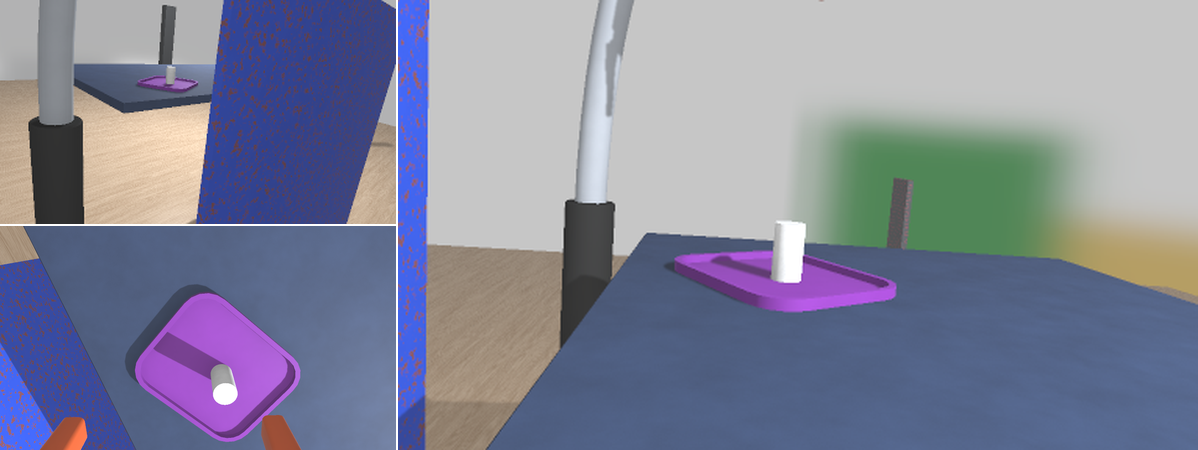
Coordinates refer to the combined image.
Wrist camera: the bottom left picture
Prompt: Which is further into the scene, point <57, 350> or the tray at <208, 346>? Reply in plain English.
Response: Checking point <57, 350> against the tray at <208, 346>, the farther from the camera turns out to be point <57, 350>.

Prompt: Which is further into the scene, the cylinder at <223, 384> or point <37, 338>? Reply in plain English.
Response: Checking the cylinder at <223, 384> against point <37, 338>, the farther from the camera turns out to be point <37, 338>.

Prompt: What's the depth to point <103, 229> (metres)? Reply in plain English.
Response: The camera is separated from point <103, 229> by 0.421 metres.

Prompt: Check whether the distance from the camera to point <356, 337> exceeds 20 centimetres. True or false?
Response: true

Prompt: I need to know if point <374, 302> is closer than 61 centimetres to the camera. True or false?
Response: true

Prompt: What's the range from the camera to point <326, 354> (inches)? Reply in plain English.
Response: The z-distance from the camera to point <326, 354> is 19.2 inches.

